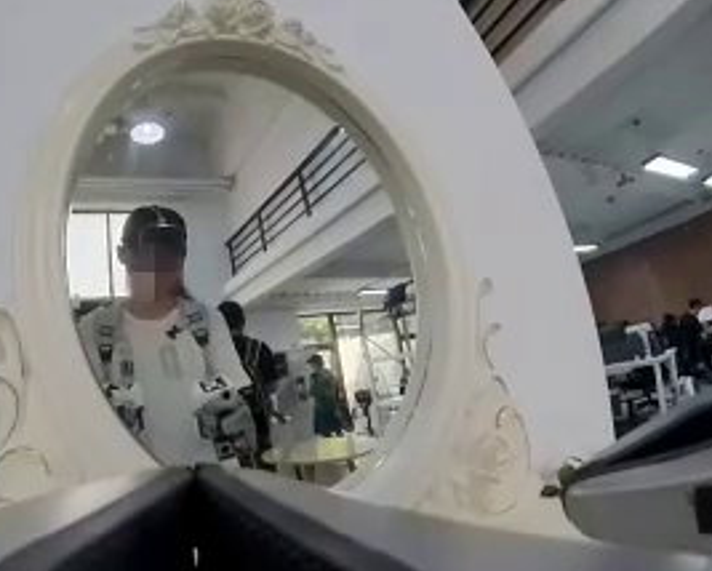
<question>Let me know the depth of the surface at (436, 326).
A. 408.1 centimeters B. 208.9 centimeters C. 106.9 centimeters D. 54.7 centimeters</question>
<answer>D. 54.7 centimeters</answer>
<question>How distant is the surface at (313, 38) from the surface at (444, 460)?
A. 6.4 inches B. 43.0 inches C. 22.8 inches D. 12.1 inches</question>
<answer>C. 22.8 inches</answer>
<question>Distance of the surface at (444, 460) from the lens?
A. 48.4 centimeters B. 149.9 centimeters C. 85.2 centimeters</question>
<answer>A. 48.4 centimeters</answer>
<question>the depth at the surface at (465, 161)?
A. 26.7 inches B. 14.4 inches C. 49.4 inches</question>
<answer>A. 26.7 inches</answer>
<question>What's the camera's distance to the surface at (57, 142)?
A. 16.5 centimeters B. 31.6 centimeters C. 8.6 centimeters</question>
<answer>B. 31.6 centimeters</answer>
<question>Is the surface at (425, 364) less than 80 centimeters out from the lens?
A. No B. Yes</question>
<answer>B. Yes</answer>
